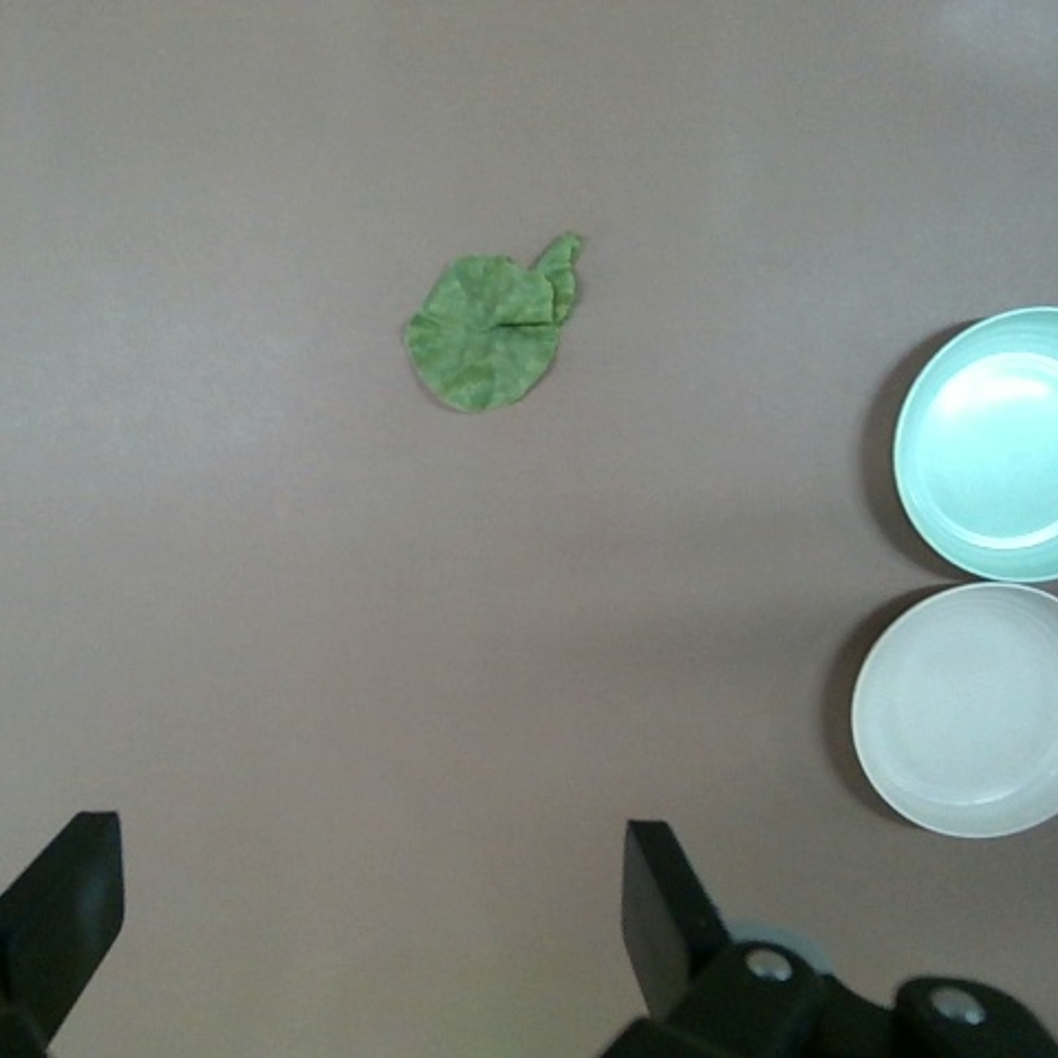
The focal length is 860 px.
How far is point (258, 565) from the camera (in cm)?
66.4
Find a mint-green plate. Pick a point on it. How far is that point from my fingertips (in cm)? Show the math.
Where the fingertips would meet: pixel (374, 861), depth ≈ 16.4 cm
Mint-green plate: pixel (1010, 428), depth ≈ 62.9 cm
Forward = object depth − fingertip depth = 62.9 − 16.4 = 46.5 cm
Right of the fingertips ≈ 44.3 cm
Down from the fingertips ≈ -14.4 cm
Straight-line distance = √(forward² + right² + down²) = √(46.5² + 44.3² + (-14.4)²) = 65.8 cm
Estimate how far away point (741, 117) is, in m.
0.62
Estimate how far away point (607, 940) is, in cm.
69.1
